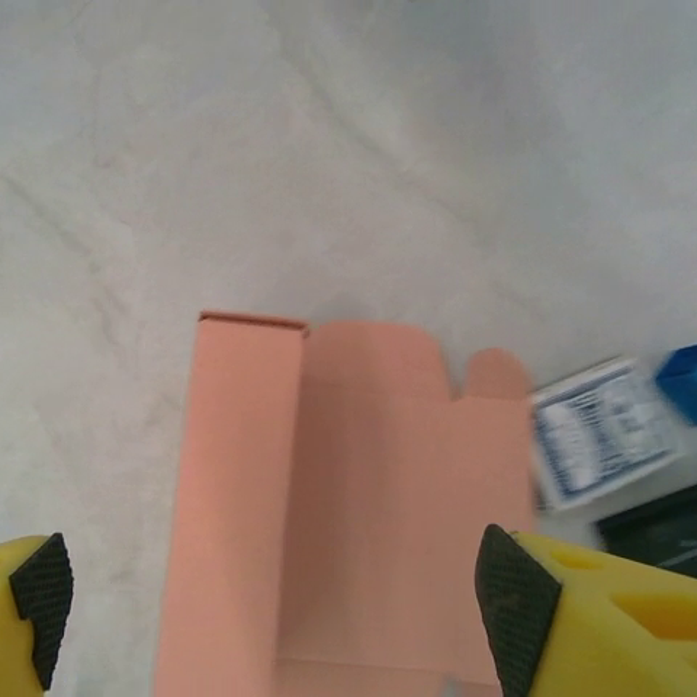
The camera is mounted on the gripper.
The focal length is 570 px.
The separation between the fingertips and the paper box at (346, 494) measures 22.2 centimeters.
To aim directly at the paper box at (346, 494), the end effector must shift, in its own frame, down.
